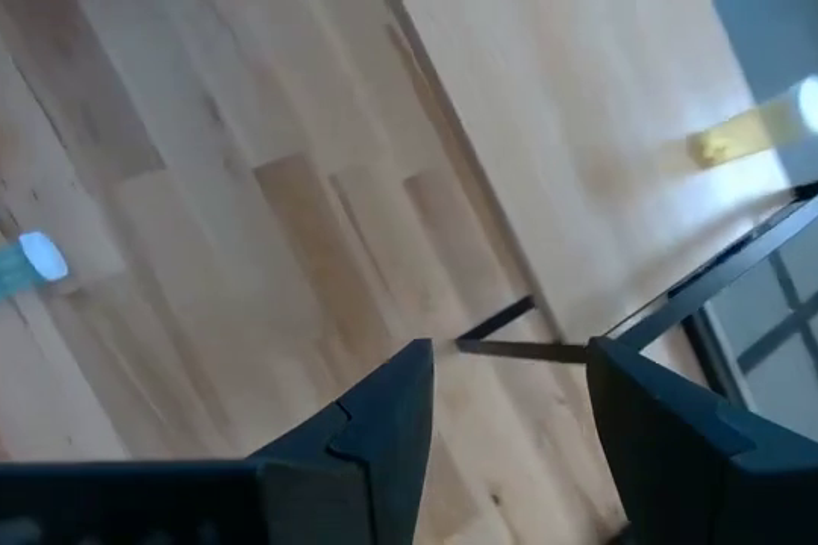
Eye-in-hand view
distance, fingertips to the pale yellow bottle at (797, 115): 20.3 cm.
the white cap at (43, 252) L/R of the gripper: Left.
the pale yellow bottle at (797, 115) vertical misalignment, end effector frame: Up by 4.5 cm.
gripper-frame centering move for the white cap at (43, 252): Left by 24.5 cm, down by 2.6 cm.
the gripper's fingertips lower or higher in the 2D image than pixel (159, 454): Higher.
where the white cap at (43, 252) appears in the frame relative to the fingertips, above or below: Above.
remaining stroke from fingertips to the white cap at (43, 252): 15.6 cm.
